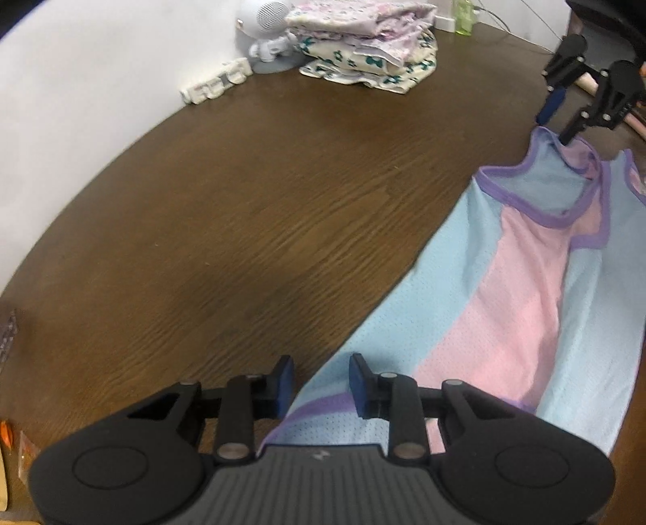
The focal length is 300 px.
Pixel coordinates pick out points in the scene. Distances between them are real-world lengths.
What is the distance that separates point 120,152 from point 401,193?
416 millimetres

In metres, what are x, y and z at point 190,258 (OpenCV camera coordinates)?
(-0.107, -0.028, 0.225)

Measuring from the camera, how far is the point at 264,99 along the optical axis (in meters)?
0.318

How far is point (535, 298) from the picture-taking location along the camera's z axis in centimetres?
16.2

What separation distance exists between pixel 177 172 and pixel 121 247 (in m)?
0.102

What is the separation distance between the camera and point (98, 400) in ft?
0.607

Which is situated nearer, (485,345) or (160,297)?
(485,345)

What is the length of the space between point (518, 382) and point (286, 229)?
0.191 m

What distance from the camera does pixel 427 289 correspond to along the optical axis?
0.177m

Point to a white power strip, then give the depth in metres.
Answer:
(218, 82), 0.336 metres

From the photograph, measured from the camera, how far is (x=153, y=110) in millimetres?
337

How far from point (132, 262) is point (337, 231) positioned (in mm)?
189

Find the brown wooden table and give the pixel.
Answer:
(242, 210)

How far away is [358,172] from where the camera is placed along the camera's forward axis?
0.234m

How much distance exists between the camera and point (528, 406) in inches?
5.37

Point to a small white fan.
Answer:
(268, 28)

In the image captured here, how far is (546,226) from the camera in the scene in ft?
0.589

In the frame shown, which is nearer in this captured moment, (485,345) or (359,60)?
(485,345)

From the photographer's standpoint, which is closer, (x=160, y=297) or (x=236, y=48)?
(x=160, y=297)

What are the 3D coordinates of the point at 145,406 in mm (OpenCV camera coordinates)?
(-54, 35, 75)
